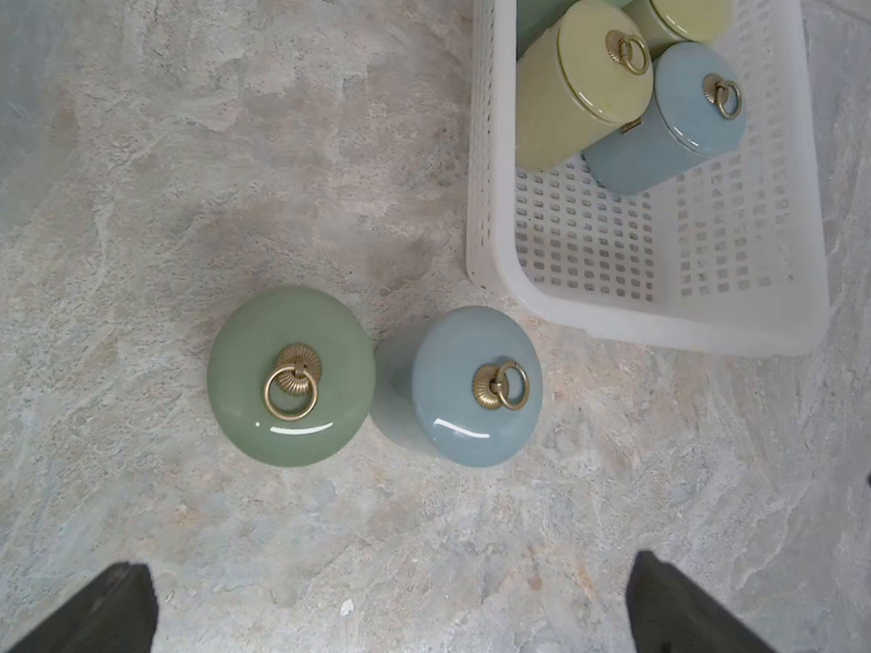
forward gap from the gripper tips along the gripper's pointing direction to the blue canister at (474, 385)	6.0 inches
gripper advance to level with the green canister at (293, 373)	4.9 inches
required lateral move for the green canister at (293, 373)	left
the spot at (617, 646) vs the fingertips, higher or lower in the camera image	lower
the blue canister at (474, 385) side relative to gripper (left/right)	right
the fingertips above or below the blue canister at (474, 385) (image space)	below
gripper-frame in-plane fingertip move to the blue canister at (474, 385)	1.6 inches right / 3.0 inches down
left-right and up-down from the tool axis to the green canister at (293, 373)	1.8 inches left / 1.9 inches down
